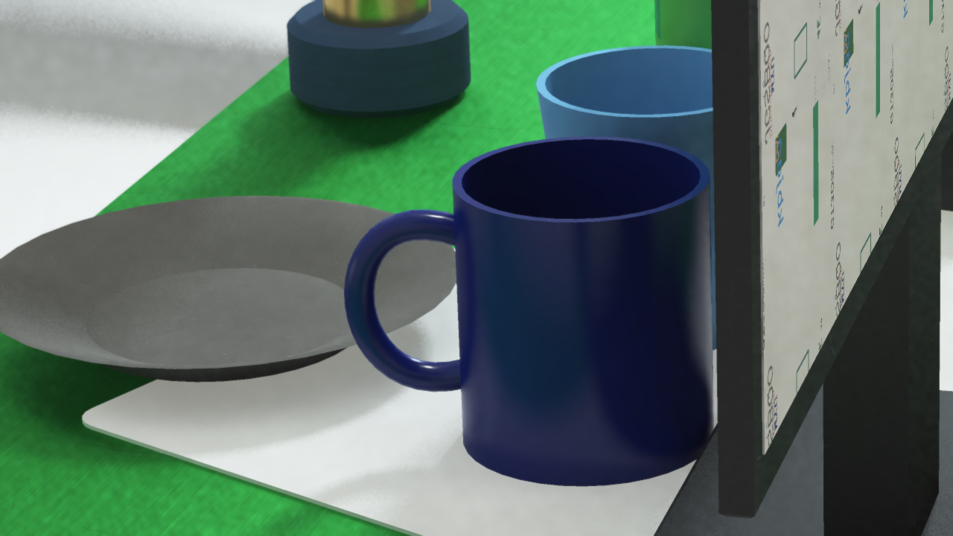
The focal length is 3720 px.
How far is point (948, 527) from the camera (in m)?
1.119
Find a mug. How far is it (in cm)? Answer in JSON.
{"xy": [566, 308], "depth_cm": 116.0}
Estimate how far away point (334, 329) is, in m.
1.304
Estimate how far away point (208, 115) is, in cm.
382.8
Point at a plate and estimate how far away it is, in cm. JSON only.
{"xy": [210, 286], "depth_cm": 134.8}
